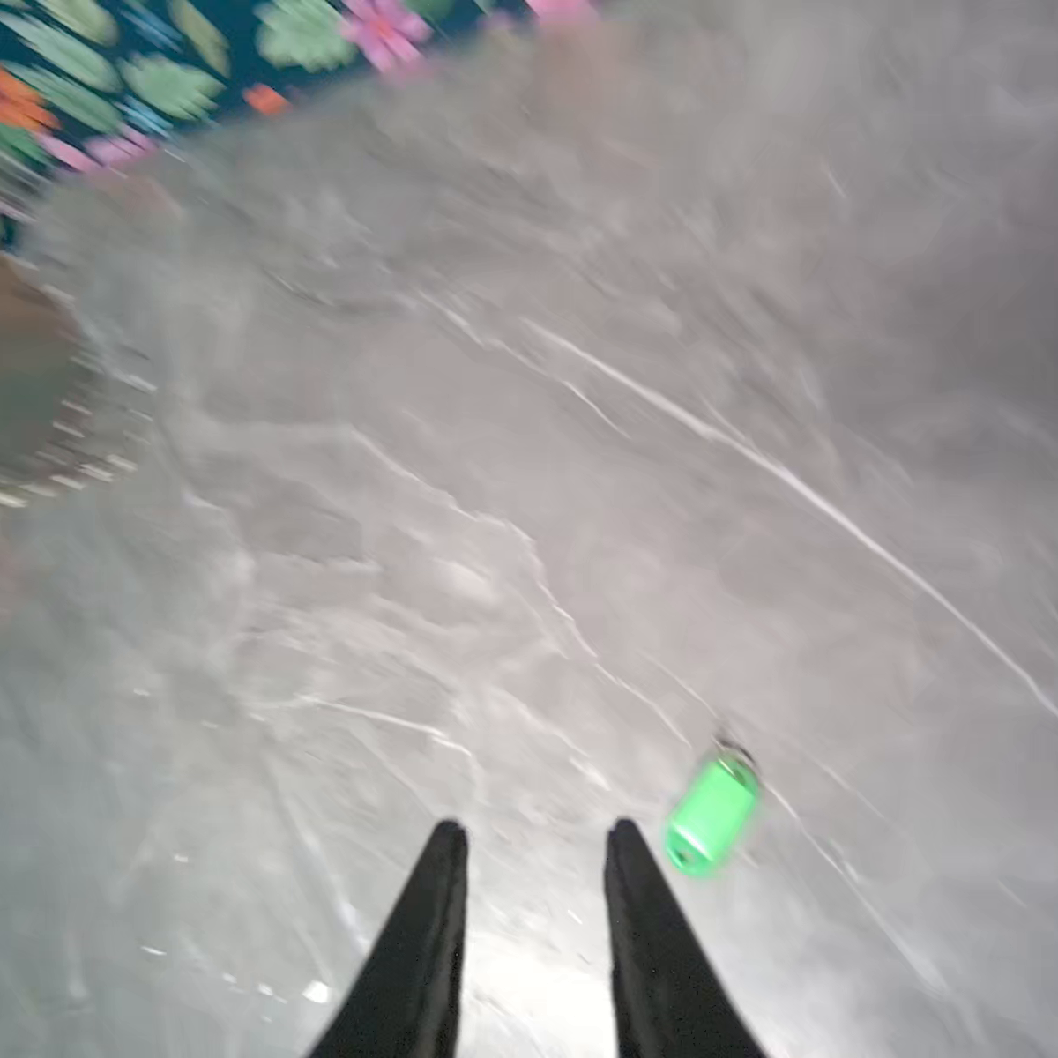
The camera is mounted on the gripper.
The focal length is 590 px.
- I need the length of the key.
A) 7.9 centimetres B) 5.4 centimetres C) 16.9 centimetres D) 11.6 centimetres
- B
